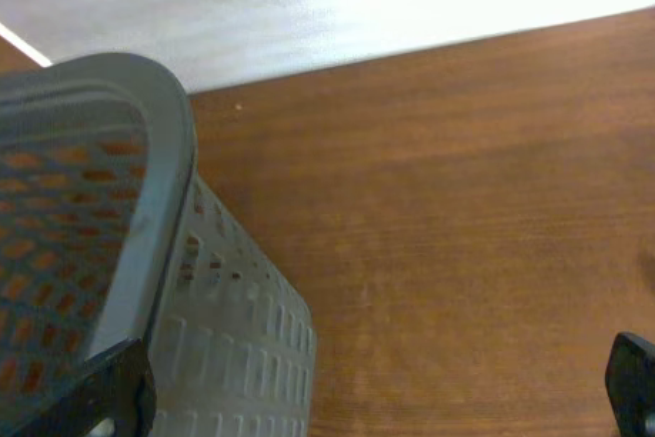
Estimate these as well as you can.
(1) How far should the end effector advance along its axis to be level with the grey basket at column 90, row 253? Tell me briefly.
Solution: 25.7 cm in the pointing direction.
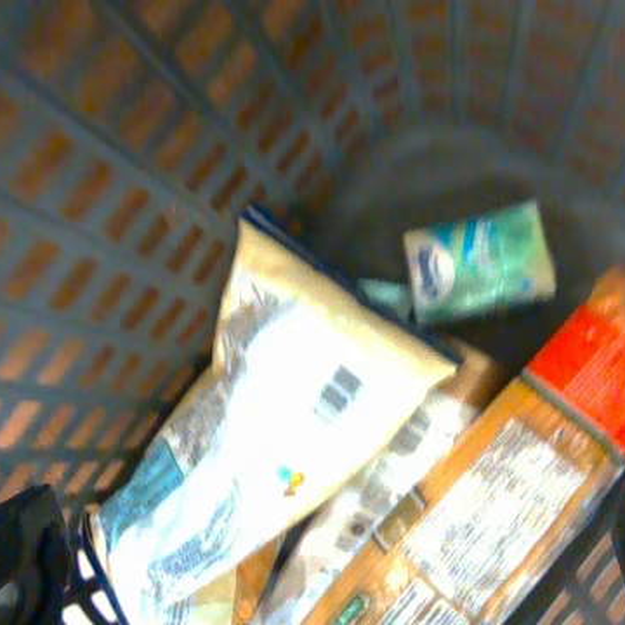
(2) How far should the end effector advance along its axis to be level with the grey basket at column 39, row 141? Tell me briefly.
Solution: 11.4 cm in the pointing direction.
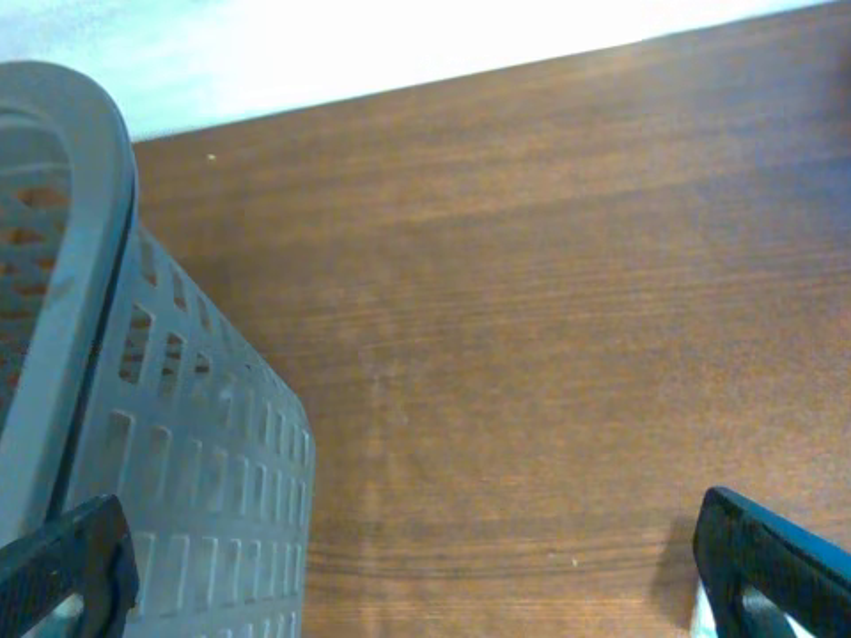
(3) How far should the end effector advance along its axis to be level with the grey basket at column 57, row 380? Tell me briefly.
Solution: 5.0 cm in the pointing direction.
